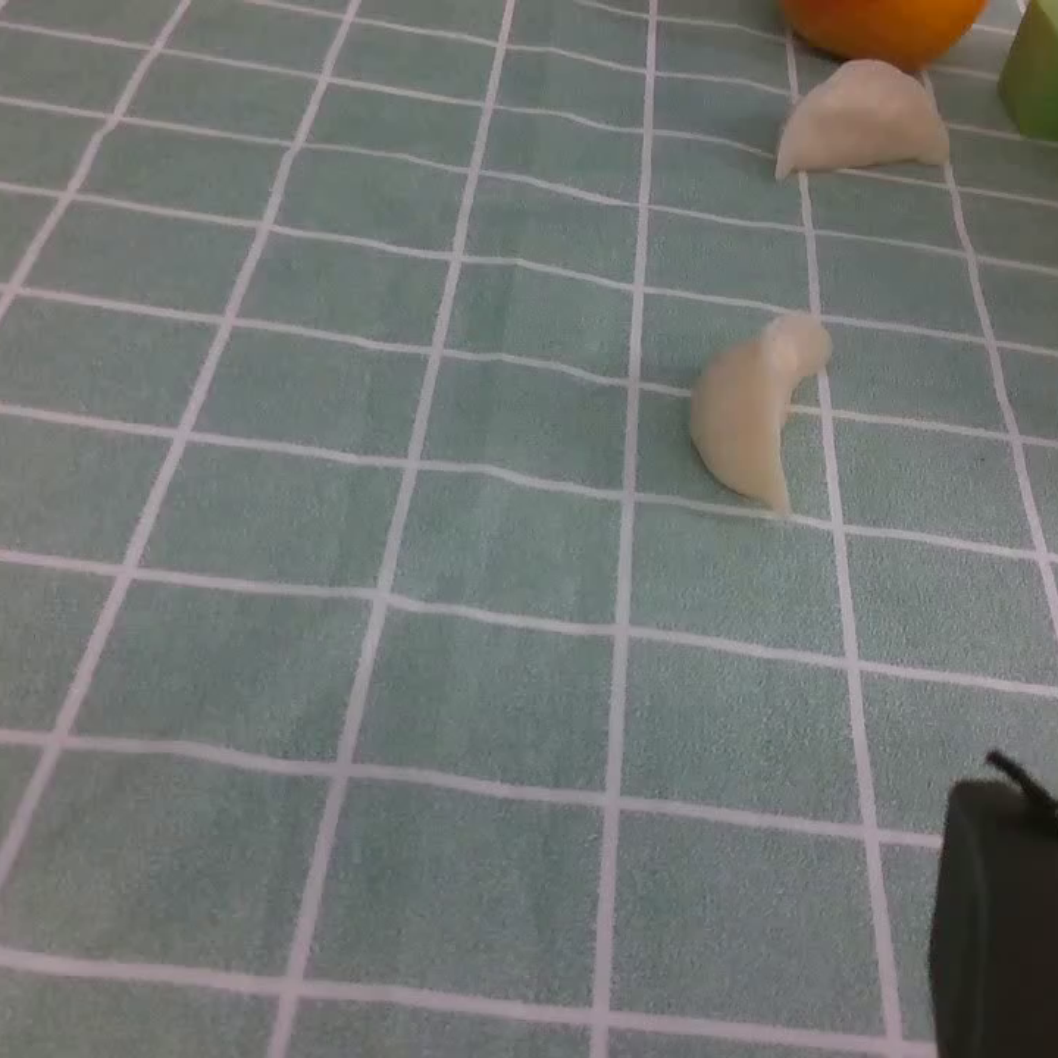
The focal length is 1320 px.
(1) For the whitish dumpling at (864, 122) to be deleted by the crop, which half of the frame should be trimmed off, right or left?
Solution: right
(2) A crop window starts centred on the image; to move it farther from the whitish dumpling, should it slide right or left?
Solution: left
